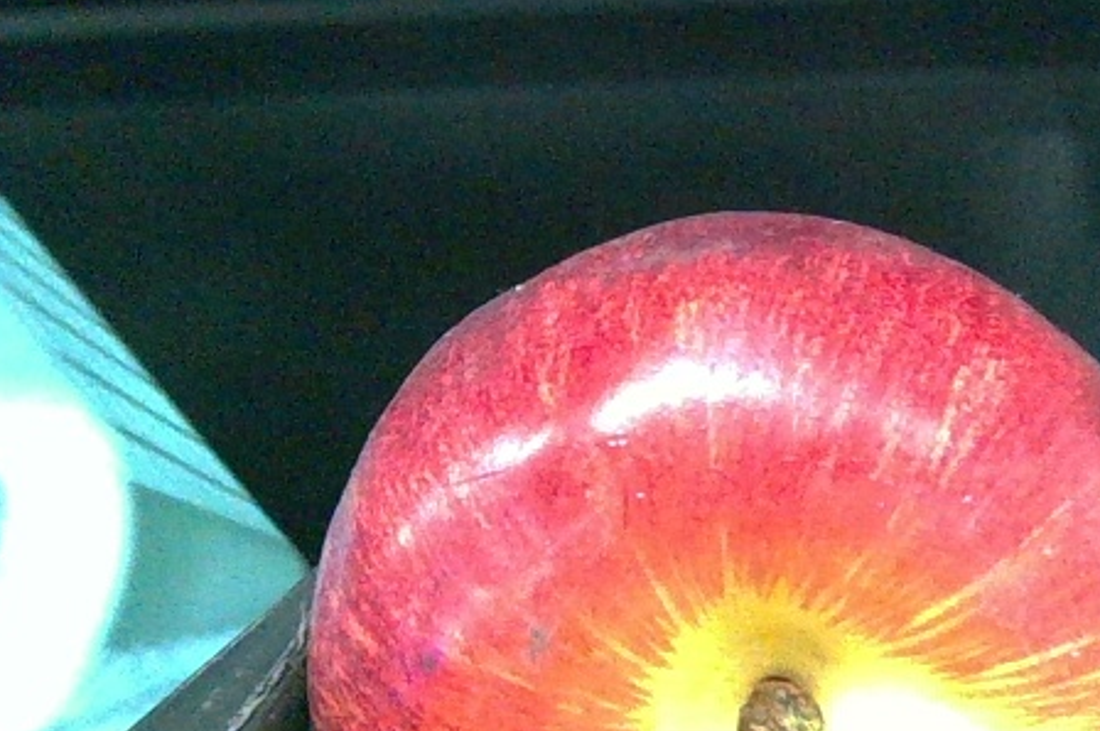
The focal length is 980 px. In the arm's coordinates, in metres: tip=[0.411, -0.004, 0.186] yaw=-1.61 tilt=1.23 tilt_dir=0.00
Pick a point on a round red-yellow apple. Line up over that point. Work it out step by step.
Round red-yellow apple: at (757, 607)
Spot straight below the gripper: (732, 594)
Error right in the image: about 0.002 m
Error up in the image: about -0.018 m
Image right, in the arm's axes = (cos(yaw), sin(yaw)) = (cos(-1.61), sin(-1.61)) = (-0.039, -0.999)
Image up, in the arm's axes = (-sin(yaw), cos(yaw)) = (0.999, -0.039)
Move = error right * image right + error up * image up = 0.002 * (-0.039, -0.999) + (-0.018) * (0.999, -0.039) = (-0.018, -0.001) m
New position = tip + move = (0.411, -0.004) + (-0.018, -0.001) = (0.393, -0.005) m
Length of the move = sqrt((-0.018)^2 + (-0.001)^2) = 0.018 m
Lined up before moving (within 0.02 m)? 0.018 < 0.02, so yes
